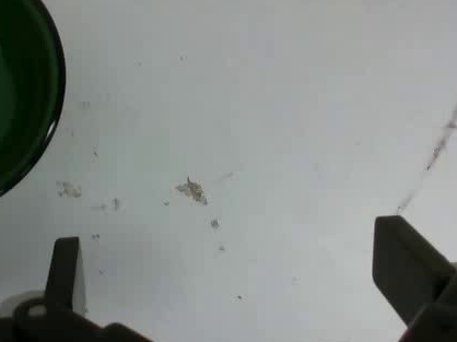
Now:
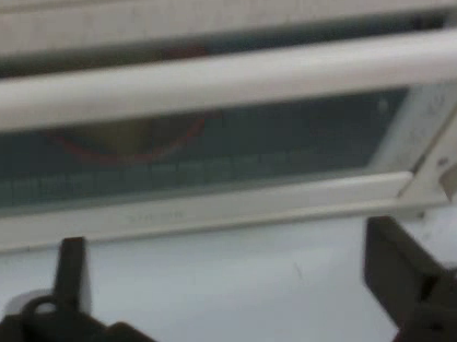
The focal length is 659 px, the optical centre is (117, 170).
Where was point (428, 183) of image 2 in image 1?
out of view
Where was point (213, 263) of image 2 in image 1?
out of view
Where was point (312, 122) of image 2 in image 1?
out of view
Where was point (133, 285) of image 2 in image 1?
out of view
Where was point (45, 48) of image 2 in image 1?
out of view
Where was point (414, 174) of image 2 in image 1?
out of view
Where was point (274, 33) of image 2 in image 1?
out of view
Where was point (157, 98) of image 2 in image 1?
out of view
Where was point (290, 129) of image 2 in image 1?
out of view
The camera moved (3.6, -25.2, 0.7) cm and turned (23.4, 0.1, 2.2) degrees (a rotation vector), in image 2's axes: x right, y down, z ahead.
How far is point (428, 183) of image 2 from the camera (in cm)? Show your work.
In image 1: out of view, so can't triangulate
Estimated depth ≈ 51.5 cm
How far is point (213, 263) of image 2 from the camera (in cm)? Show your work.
In image 1: out of view, so can't triangulate
Estimated depth ≈ 56.4 cm
